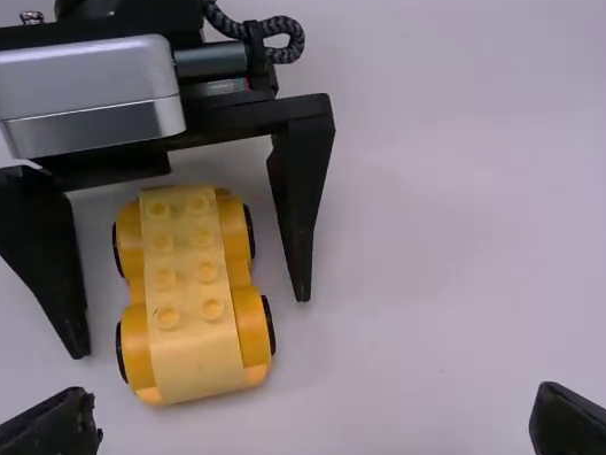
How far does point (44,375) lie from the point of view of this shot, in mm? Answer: 188 mm
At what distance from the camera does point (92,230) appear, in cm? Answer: 22.6 cm
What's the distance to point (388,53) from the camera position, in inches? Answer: 12.6 in
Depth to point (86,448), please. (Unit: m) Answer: 0.092 m
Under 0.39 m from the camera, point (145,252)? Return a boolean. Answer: true
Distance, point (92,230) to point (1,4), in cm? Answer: 19.6 cm
